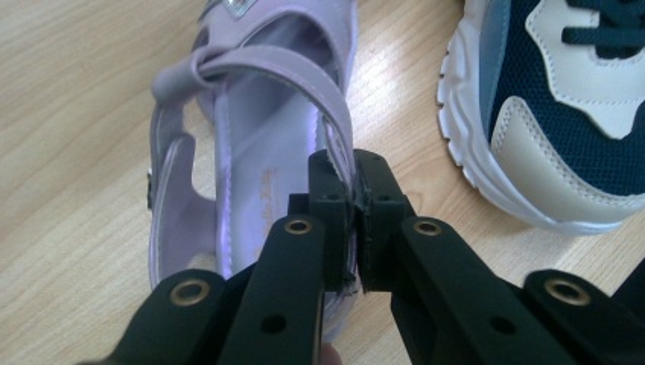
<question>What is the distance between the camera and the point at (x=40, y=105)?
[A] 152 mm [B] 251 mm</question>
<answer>A</answer>
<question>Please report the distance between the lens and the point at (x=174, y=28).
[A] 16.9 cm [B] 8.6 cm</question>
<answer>A</answer>
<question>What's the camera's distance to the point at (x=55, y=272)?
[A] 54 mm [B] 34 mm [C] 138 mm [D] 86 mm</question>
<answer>C</answer>
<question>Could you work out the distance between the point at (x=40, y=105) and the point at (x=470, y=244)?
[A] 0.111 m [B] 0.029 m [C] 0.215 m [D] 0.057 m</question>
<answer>C</answer>
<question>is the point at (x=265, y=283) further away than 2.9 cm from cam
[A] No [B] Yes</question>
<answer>B</answer>
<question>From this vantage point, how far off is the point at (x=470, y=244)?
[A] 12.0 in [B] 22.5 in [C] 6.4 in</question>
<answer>C</answer>
